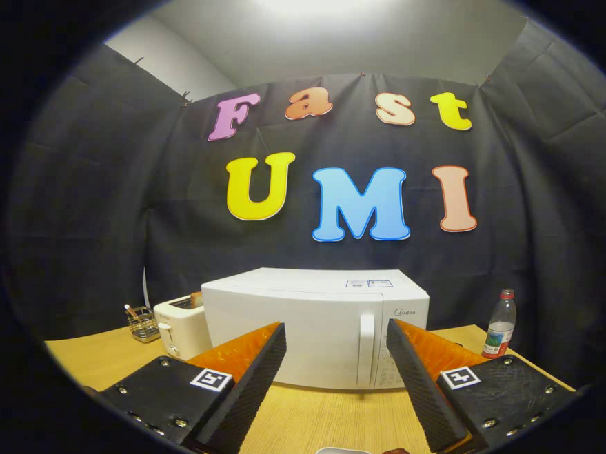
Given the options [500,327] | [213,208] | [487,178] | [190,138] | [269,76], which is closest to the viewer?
[500,327]

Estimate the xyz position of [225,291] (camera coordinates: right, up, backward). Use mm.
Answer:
(-136, -122, -356)

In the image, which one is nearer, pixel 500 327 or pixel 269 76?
pixel 500 327

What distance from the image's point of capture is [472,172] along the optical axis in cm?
68.3

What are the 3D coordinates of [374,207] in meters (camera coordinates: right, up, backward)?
(0.245, 0.081, -0.755)

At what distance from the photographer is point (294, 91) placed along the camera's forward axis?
97.3cm

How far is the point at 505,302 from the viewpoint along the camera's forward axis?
0.892 ft

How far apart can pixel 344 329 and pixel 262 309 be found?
132 millimetres

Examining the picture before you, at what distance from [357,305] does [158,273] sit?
101.0cm

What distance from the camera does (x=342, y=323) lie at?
29.9cm

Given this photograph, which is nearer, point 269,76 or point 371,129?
point 371,129

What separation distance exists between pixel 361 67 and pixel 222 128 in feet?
6.345

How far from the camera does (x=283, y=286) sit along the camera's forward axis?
1.274 feet

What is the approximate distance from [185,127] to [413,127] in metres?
1.206

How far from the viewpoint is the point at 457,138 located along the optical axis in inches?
28.52

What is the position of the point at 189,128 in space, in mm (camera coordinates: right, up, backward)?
(-672, 638, -1058)

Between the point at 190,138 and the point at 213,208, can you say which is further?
the point at 190,138

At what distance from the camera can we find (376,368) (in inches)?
11.12

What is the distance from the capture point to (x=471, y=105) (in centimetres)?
71.8

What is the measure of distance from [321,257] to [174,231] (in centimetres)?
68.9

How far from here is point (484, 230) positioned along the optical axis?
0.631 m

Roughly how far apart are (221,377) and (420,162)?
899 mm

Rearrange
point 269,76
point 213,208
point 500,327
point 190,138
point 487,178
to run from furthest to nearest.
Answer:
point 269,76, point 190,138, point 213,208, point 487,178, point 500,327
